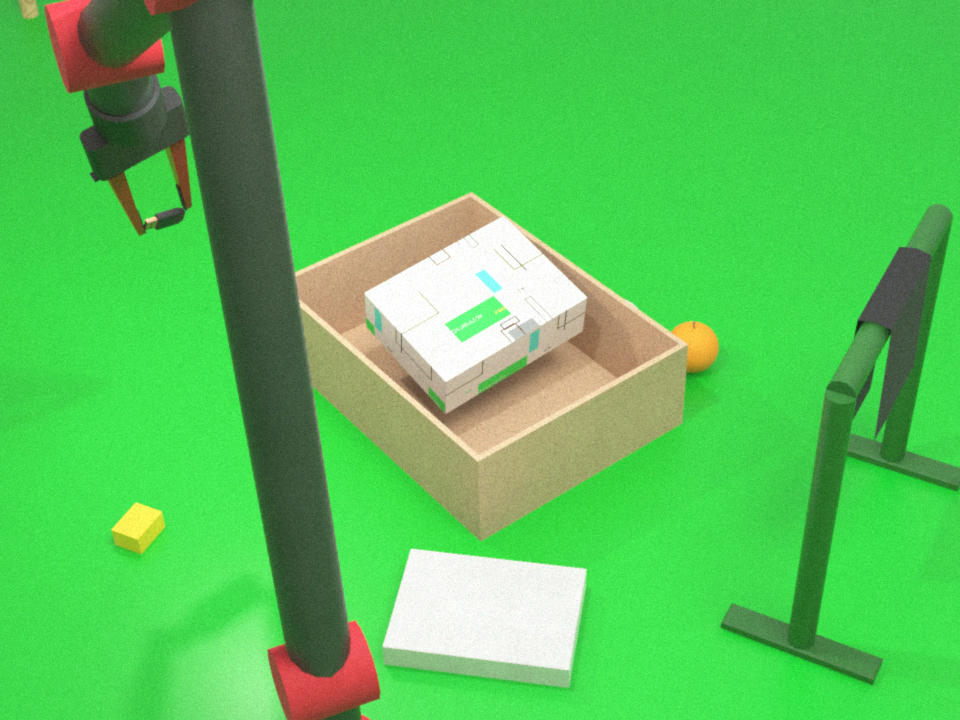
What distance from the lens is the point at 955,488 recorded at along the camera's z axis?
1743 millimetres

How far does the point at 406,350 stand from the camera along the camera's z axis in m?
1.79

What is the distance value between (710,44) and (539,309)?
0.92 meters

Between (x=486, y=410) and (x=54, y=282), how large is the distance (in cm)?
63.7

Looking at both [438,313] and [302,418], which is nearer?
[302,418]

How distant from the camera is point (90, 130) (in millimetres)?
1402

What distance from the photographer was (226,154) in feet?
3.48

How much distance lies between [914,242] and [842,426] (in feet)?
0.80

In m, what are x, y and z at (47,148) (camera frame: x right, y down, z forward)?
(-0.647, -0.316, 2.348)

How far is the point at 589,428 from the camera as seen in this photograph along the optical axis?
172.9 centimetres

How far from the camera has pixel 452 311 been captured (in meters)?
1.79

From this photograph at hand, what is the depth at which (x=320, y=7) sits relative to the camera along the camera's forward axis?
267.0 centimetres

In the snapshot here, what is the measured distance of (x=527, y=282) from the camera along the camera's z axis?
182.4 centimetres

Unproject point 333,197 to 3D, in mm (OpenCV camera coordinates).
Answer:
(-208, -231, 2227)

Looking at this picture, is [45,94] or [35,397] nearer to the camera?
[35,397]

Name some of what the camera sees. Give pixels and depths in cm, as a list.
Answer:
- box (474,313): 179.4 cm
- block (138,528): 170.4 cm

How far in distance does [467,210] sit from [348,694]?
81.7 centimetres

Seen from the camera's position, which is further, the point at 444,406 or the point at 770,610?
the point at 444,406
